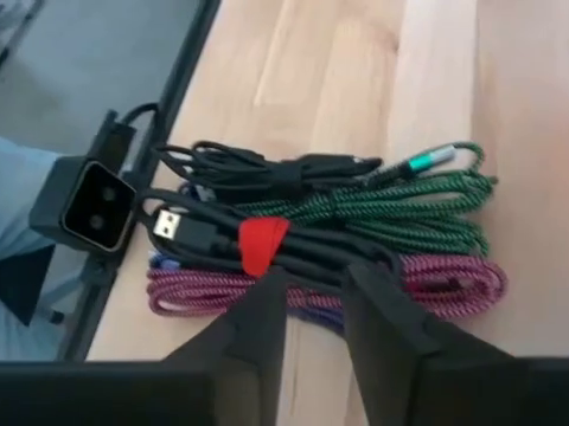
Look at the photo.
What depth does the camera see the spot at pixel x=229, y=108 at? Round it.
Answer:
0.27 metres
Which sits in front relative to the camera, the spot at pixel x=216, y=120 or the spot at pixel x=497, y=314?
Answer:
the spot at pixel x=497, y=314
Tell me how far it is between the spot at pixel x=216, y=212 and the spot at pixel x=160, y=246. Round it.
Answer:
0.04 metres
Quick one: how much further out is the spot at pixel x=544, y=110 than the spot at pixel x=216, y=212? Round it.
Answer:
0.04 metres
i need the depth for the spot at pixel x=351, y=238
Round it.
Answer:
0.16 metres
Estimate the distance that separates the spot at pixel x=351, y=238 and the spot at pixel x=229, y=108. Round it.
Answer:
0.15 metres
